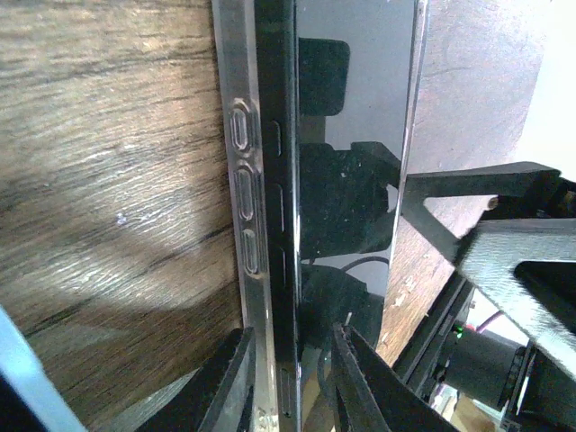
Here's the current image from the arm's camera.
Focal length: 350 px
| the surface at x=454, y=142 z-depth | 22.1 centimeters |
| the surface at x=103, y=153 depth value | 5.7 centimeters |
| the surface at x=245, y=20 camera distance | 6.3 centimeters |
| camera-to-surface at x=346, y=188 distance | 8.7 centimeters |
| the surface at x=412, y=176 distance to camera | 15.1 centimeters |
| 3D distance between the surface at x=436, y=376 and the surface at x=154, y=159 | 37.0 centimeters |
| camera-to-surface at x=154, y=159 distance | 6.5 centimeters |
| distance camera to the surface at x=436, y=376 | 34.8 centimeters |
